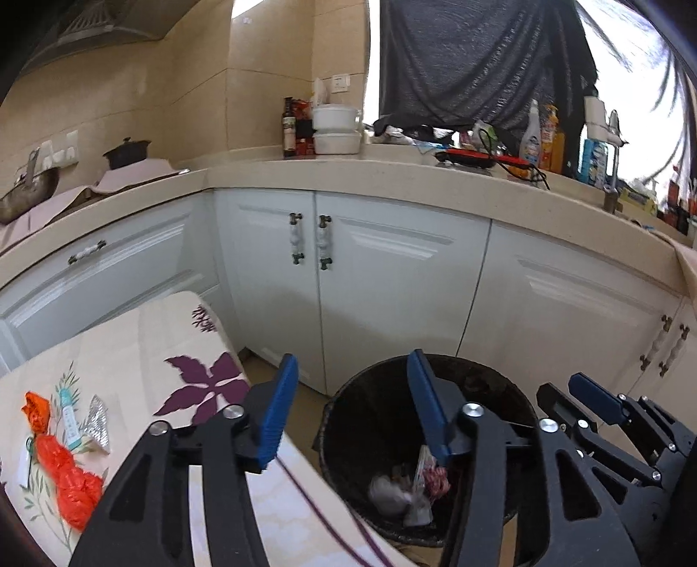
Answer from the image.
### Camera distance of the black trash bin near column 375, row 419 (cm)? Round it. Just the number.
35

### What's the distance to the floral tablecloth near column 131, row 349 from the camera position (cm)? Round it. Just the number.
26

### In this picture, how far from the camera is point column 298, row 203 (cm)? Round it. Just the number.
54

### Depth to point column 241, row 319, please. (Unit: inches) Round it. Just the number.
36

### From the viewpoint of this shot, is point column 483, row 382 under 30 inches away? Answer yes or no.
Yes.

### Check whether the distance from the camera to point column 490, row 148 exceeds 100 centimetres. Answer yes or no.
No.

